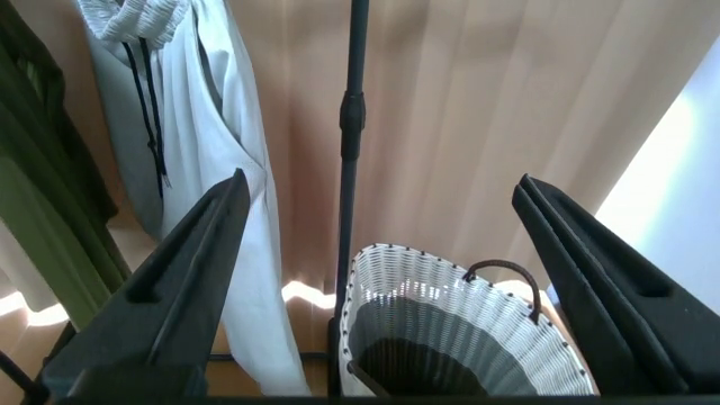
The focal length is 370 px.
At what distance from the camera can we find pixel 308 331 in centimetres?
102.5

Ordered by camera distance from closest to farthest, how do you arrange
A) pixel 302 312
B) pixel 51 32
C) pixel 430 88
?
pixel 51 32 < pixel 430 88 < pixel 302 312

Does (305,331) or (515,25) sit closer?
(515,25)

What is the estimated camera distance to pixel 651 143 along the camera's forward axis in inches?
34.65

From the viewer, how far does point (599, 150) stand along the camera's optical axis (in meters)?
0.885

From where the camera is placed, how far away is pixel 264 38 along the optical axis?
2.008 feet

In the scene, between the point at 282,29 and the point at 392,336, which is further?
the point at 392,336

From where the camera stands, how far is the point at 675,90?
2.567 ft

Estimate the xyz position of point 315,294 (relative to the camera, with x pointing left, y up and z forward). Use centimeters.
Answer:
(12.0, -26.6, 107.6)

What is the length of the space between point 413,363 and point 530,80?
69.8cm

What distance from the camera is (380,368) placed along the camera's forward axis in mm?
884

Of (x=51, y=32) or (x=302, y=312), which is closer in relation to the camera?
(x=51, y=32)

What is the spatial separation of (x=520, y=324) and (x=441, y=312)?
16.5cm

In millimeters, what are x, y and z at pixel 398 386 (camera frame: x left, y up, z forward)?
(-103, -446, 891)

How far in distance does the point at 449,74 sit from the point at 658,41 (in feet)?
1.364

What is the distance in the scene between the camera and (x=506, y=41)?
71.8 centimetres

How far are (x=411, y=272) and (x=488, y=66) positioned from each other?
1.482 ft

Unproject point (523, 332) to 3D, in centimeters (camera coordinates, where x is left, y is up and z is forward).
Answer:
(-30.7, -23.7, 67.0)

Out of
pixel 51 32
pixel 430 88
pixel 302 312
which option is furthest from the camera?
pixel 302 312

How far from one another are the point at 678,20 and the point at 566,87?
21.3 centimetres

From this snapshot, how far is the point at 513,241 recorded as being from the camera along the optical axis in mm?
1078

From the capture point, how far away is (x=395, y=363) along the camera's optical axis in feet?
2.923

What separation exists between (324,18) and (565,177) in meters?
0.714
